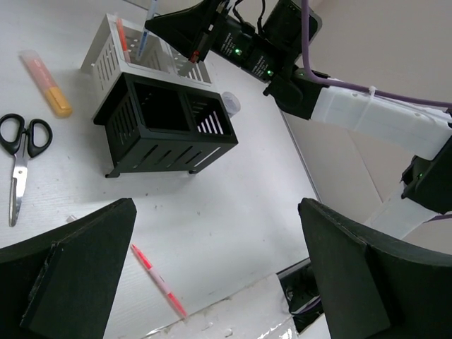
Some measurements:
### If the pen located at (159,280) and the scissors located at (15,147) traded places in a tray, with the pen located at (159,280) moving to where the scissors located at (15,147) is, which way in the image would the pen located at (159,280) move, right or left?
Left.

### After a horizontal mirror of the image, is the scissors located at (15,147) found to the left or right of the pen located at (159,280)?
Right.

